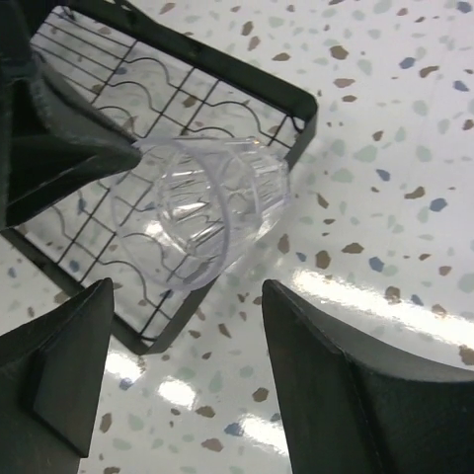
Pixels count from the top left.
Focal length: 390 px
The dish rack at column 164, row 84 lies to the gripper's left.
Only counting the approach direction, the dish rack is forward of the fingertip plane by 365 millimetres.
